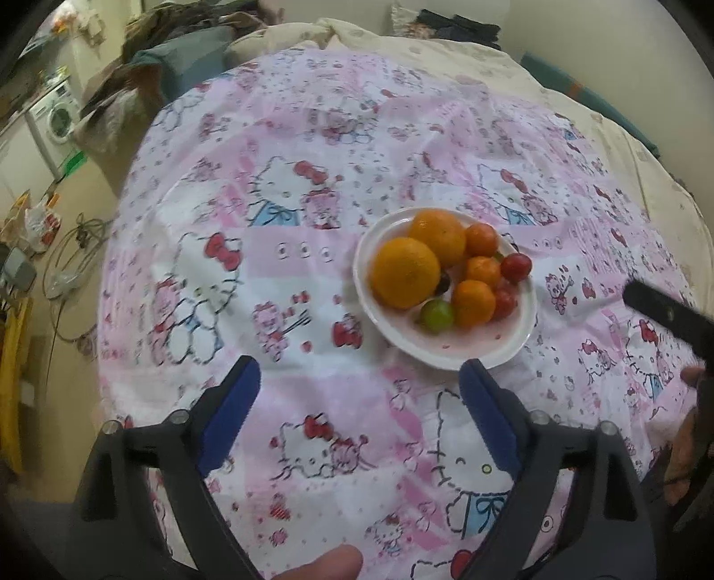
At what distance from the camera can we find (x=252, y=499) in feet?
0.470

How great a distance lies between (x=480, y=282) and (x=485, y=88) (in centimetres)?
50.4

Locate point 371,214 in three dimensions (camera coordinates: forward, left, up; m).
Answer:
(0.309, -0.015, 0.083)

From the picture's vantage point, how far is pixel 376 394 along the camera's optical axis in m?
0.215

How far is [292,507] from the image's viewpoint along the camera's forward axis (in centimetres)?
14.8

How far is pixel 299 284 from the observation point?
0.814ft

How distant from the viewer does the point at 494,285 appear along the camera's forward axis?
0.259 metres

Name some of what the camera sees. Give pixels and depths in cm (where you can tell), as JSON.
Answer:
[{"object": "cream quilt", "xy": [446, 49]}, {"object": "small green fruit", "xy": [436, 316], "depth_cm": 24.0}, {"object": "washing machine", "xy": [58, 116]}, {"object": "pink Hello Kitty cloth", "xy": [290, 277], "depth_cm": 24.9}, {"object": "white plate", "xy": [451, 353], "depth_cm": 23.4}, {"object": "blue cushion", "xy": [188, 63]}]

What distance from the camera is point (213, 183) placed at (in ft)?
0.948

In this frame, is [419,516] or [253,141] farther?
[253,141]

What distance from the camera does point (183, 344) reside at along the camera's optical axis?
193 mm

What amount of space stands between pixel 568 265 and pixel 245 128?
1.614 feet

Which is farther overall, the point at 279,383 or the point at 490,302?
the point at 490,302

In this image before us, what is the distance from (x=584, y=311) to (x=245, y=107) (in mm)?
604

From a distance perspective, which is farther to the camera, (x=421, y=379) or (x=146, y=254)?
(x=146, y=254)

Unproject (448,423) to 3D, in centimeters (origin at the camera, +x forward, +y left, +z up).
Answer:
(20.5, -7.7, -11.7)

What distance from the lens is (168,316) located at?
0.202 meters

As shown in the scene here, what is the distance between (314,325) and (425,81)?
72.7 centimetres
